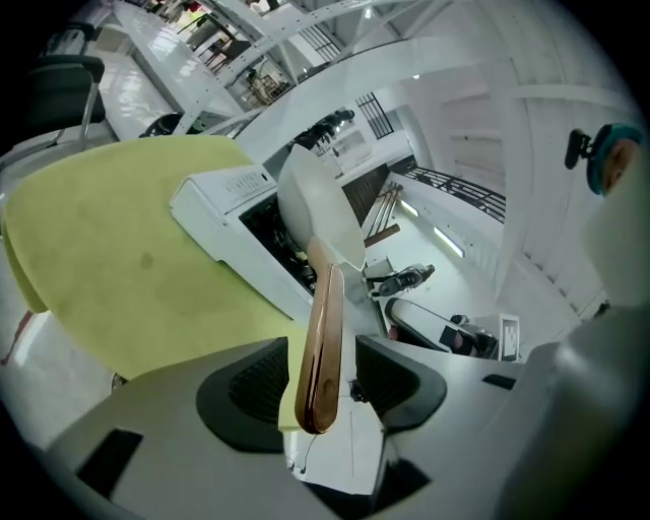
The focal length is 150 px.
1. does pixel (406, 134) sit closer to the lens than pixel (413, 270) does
No.
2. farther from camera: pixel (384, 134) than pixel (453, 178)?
Yes.
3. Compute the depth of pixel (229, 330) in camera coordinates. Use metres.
Approx. 0.20 m.
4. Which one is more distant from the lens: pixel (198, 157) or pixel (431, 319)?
Pixel (198, 157).
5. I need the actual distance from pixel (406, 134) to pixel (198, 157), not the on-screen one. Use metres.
Approx. 7.74 m.
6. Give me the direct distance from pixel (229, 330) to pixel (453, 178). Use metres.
Approx. 5.51 m.
